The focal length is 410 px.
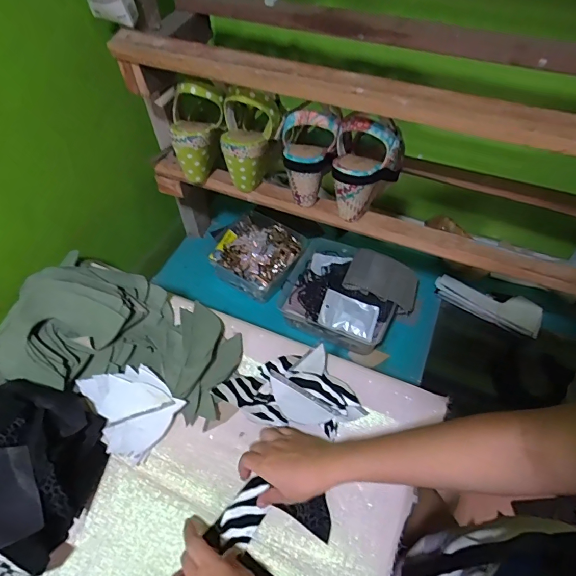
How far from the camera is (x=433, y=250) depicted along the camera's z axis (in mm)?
578

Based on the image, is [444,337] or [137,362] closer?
[137,362]

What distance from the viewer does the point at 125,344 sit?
587mm

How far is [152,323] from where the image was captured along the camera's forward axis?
1.996ft

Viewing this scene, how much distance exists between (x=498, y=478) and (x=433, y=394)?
0.21 metres

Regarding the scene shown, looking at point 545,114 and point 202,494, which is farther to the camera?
point 202,494

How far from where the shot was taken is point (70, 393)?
535 mm

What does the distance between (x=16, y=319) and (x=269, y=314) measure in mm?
408

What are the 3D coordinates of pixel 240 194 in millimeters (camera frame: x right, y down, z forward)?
(-75, -149, 652)

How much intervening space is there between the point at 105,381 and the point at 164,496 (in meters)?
0.17

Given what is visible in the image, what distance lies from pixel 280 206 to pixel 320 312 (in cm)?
19.9

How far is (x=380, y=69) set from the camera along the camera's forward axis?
749mm

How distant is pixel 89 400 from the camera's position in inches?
21.36

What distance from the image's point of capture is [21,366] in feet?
1.81

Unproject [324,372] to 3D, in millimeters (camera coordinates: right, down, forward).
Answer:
(51, 116, 559)

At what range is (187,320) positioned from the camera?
61.0 centimetres

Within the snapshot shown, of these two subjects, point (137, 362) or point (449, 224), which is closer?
point (137, 362)

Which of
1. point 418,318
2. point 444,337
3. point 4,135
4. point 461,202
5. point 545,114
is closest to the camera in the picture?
point 545,114

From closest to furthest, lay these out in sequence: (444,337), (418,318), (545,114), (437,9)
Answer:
1. (545,114)
2. (437,9)
3. (418,318)
4. (444,337)

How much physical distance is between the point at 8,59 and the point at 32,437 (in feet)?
1.52

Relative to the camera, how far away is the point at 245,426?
0.54 m

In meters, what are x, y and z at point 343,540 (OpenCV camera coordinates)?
(0.065, 0.292, 0.473)

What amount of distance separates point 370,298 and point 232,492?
38.8 centimetres
